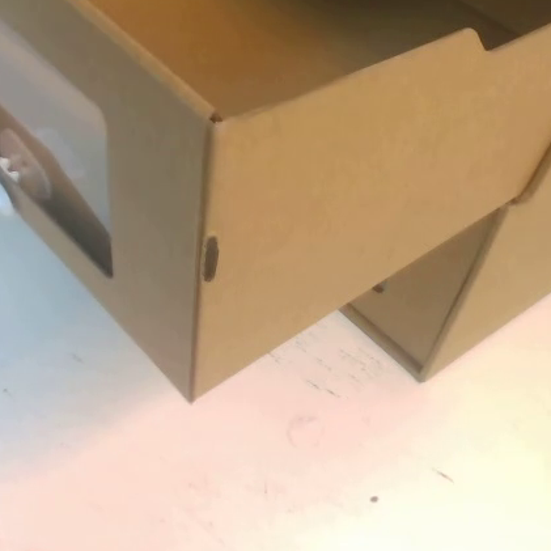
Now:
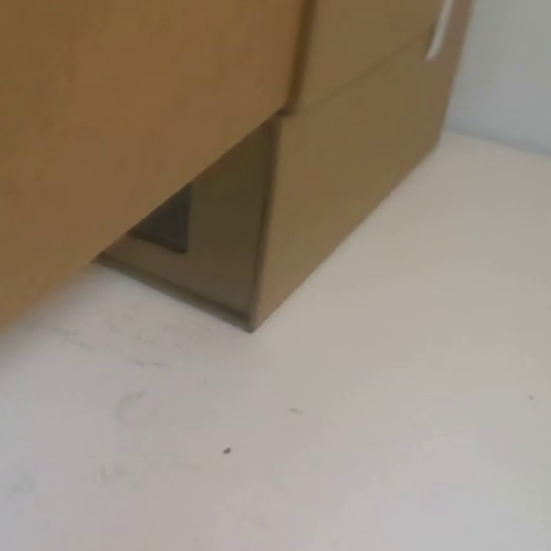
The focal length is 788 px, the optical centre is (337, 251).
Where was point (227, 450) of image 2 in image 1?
[373, 498]
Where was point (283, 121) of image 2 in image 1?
[511, 207]
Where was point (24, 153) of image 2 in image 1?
[288, 249]
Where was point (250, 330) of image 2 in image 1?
[421, 380]
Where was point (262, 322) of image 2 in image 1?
[434, 374]
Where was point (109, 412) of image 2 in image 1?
[281, 428]
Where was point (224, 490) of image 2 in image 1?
[365, 539]
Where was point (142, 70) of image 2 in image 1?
[403, 179]
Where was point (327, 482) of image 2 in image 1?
out of view
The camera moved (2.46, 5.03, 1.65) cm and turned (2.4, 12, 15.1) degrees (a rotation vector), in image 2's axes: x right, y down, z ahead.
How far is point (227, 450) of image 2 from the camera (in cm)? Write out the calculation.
Same point in image 1: (373, 498)
Lens distortion: small
Corrected for the turn = (373, 498) rotated by (-2.4, -12, -15.1) degrees = (277, 539)
Parallax in y = 539 − 450 = 89 px
Pixels from centre = 539 − 251 = 288 px
Depth = (focal length × move down − pixels from centre × move ahead) ÷ parallax = (788 × 5.03 − 288 × 1.65) ÷ 89 = (3963.64 − 475.2) ÷ 89 = 3488.44 ÷ 89 = 39.2 cm
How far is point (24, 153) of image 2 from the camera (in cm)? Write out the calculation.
Same point in image 1: (288, 249)
Lens distortion: small
Corrected for the turn = (288, 249) rotated by (-2.4, -12, -15.1) degrees = (125, 318)
Parallax in y = 318 − 153 = 165 px
Pixels from centre = 318 − 251 = 67 px
Depth = (focal length × move down − pixels from centre × move ahead) ÷ parallax = (788 × 5.03 − 67 × 1.65) ÷ 165 = (3963.64 − 110.55) ÷ 165 = 3853.09 ÷ 165 = 23.4 cm
